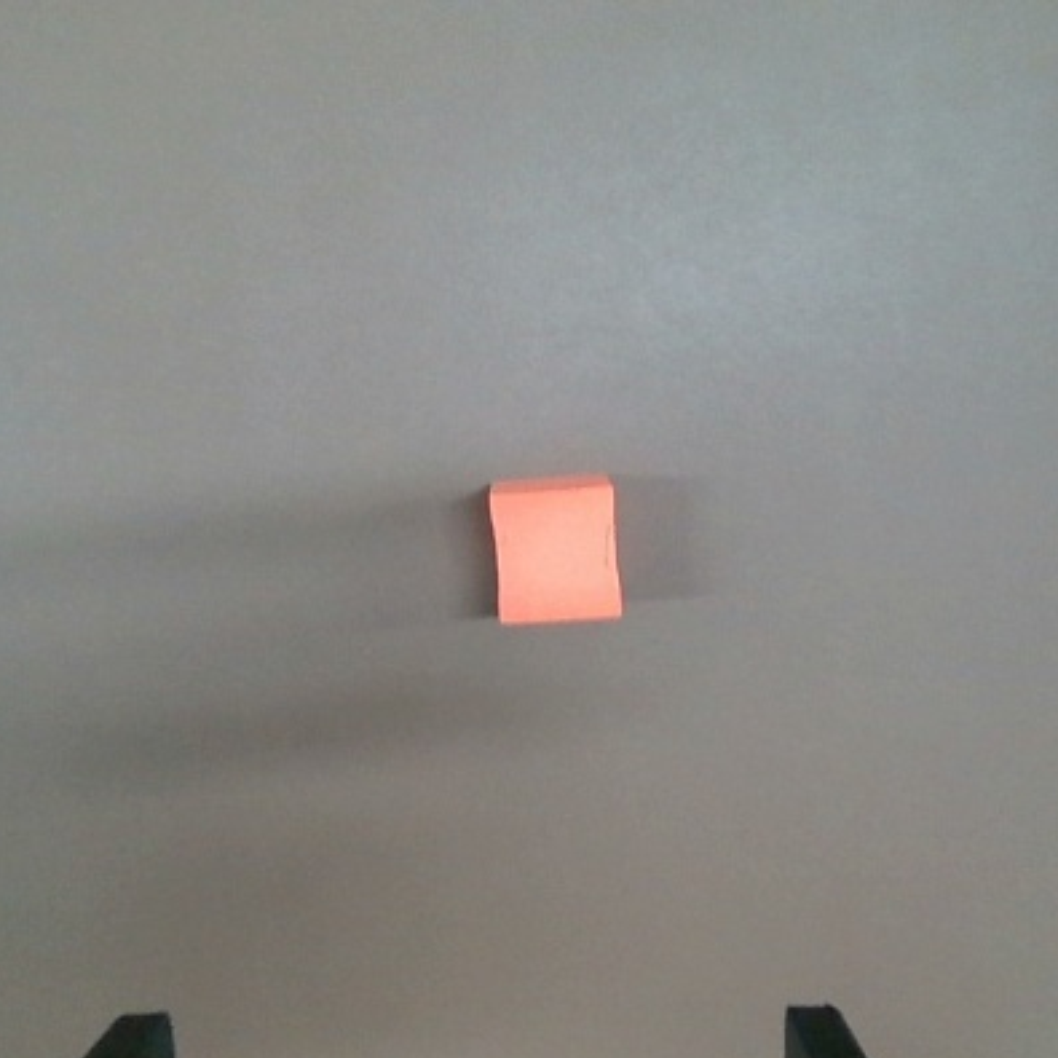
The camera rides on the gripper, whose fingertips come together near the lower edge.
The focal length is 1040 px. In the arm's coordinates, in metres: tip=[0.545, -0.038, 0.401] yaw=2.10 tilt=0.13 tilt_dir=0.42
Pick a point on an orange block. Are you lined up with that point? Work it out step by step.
Orange block: pixel (555, 553)
Spot straight below the gripper: (530, 592)
Offset right in the picture ≈ 0.013 m
Offset up in the picture ≈ 0.018 m
Picture right, in the arm's axes = (cos(yaw), sin(yaw)) = (cos(2.10), sin(2.10)) = (-0.505, 0.863)
Picture up, in the arm's axes = (-sin(yaw), cos(yaw)) = (-0.863, -0.505)
Move = offset right × picture right + offset up × picture up = 0.013 × (-0.505, 0.863) + 0.018 × (-0.863, -0.505) = (-0.022, 0.002) m
Goal = tip + move = (0.545, -0.038) + (-0.022, 0.002) = (0.523, -0.036) m
Length of the move = √((-0.022)² + 0.002²) = 0.022 m
Lined up (within 0.02 m)? 0.022 ≥ 0.02, so no
